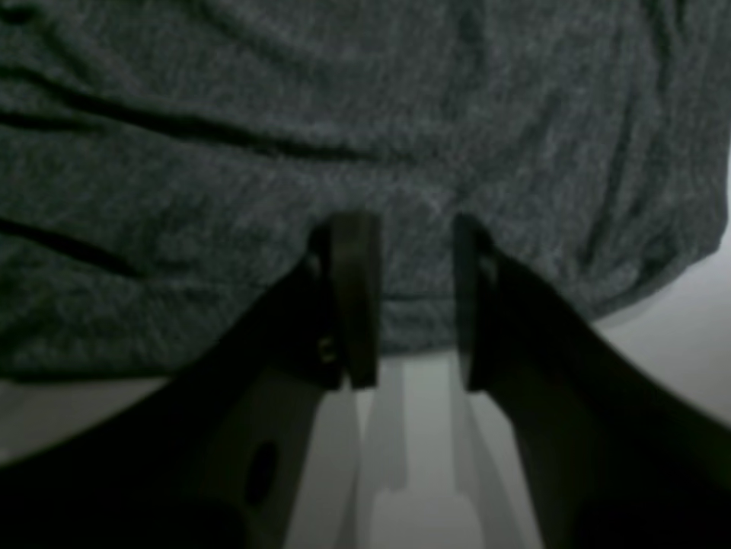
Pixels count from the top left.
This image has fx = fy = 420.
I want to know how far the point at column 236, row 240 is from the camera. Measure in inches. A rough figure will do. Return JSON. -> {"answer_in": 6}
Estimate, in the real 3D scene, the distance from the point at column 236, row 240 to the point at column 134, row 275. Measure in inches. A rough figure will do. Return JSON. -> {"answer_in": 2}
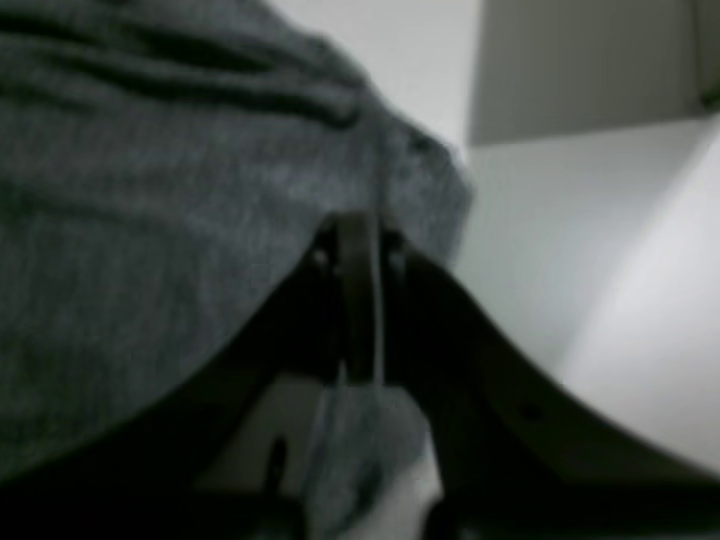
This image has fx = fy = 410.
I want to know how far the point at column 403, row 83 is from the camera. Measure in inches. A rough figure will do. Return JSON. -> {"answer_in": 9}
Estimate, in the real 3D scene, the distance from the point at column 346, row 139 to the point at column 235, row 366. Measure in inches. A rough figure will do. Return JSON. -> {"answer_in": 7}
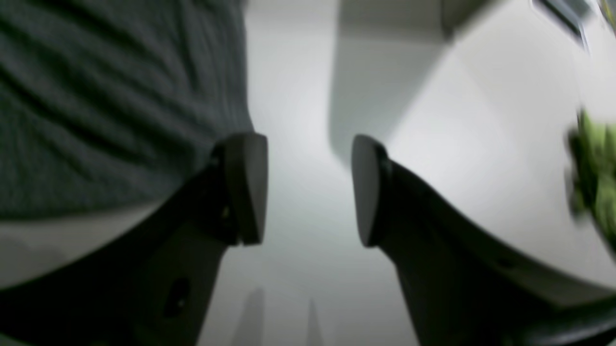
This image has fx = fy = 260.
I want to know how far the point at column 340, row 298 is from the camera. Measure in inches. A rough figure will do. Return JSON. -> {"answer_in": 9}
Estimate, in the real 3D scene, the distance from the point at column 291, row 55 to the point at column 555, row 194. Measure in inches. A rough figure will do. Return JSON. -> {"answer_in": 16}
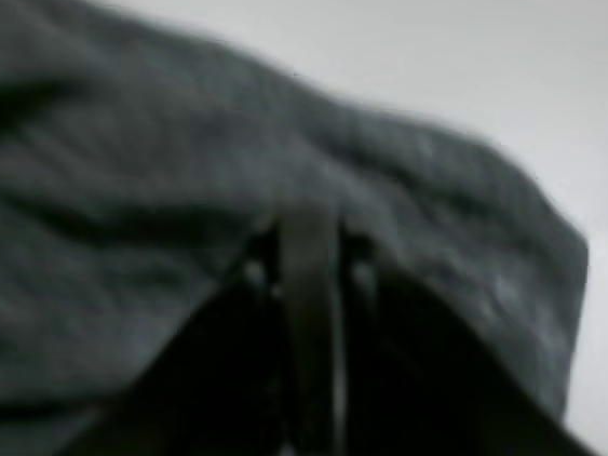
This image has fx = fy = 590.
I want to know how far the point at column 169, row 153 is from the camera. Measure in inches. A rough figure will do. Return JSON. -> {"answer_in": 6}
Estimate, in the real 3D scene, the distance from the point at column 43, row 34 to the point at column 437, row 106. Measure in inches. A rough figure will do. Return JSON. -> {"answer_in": 4}
